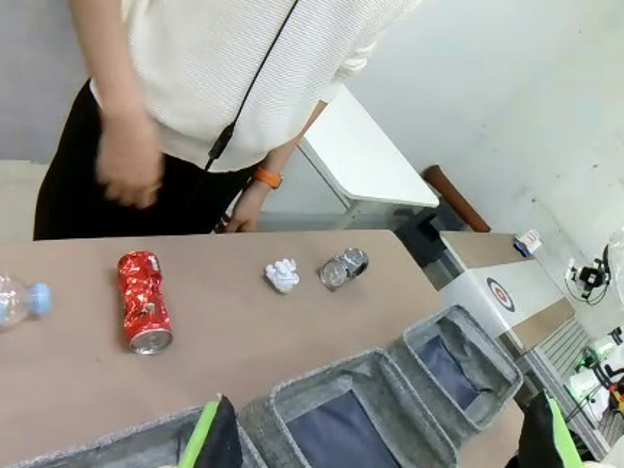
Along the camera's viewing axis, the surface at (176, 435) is 51.0 cm out.
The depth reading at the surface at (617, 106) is 299.1 cm.
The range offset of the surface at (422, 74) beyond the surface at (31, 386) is 212.4 cm.
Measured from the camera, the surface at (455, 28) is 235.1 cm away.
